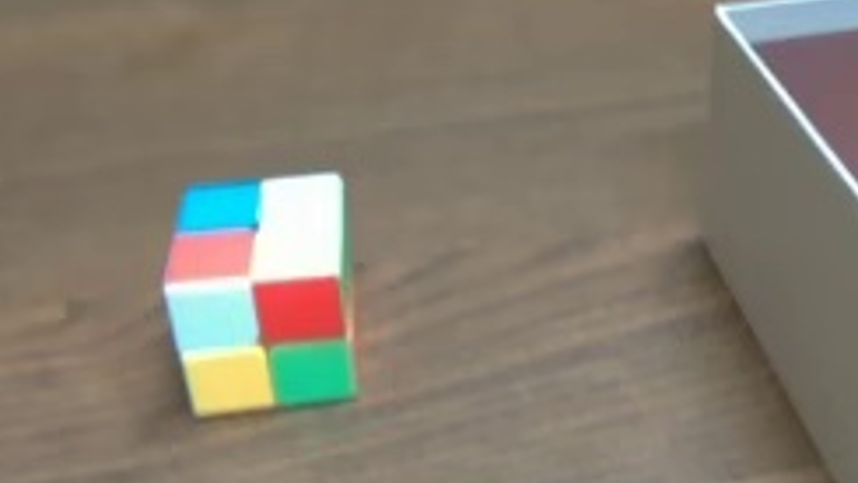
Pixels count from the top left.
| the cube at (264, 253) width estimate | 49 millimetres |
